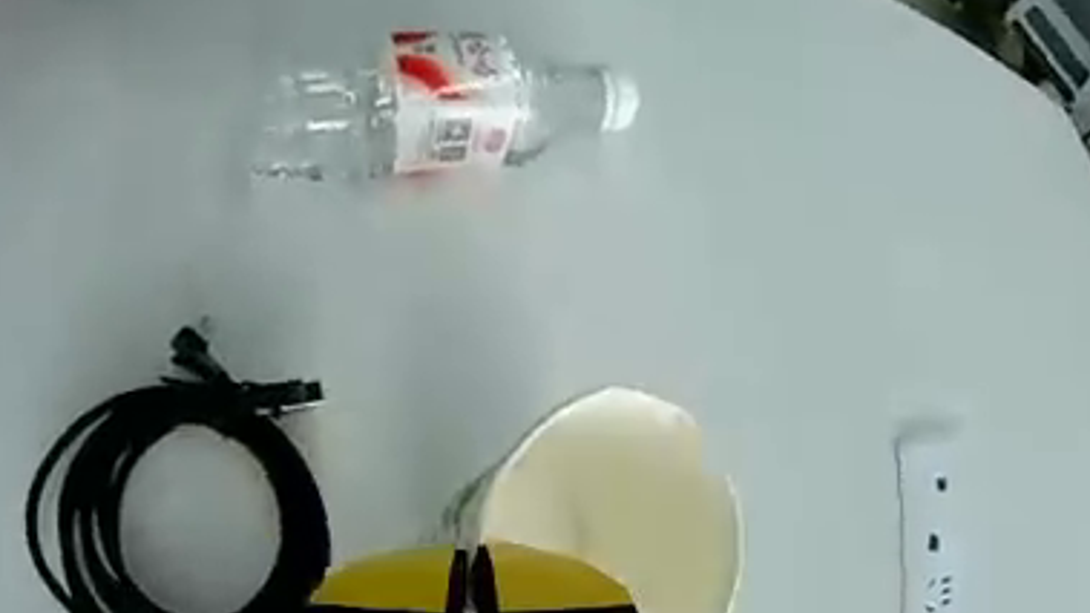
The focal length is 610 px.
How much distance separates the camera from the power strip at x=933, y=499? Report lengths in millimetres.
232
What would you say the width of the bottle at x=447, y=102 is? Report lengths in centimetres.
5.8
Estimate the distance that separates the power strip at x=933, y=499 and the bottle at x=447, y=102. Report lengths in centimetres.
31.9
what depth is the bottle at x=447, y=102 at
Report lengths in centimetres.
23.0
